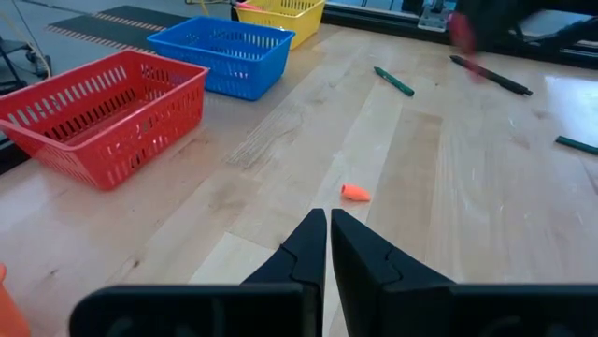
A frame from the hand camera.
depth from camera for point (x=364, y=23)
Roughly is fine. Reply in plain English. The depth is 0.60 m.
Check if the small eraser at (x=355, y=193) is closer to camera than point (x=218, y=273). no
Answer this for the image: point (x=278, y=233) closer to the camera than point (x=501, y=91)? yes
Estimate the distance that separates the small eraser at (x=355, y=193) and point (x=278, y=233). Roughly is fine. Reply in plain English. ~0.07 m
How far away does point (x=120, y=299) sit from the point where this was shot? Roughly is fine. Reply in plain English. The camera is 0.03 m from point (x=120, y=299).
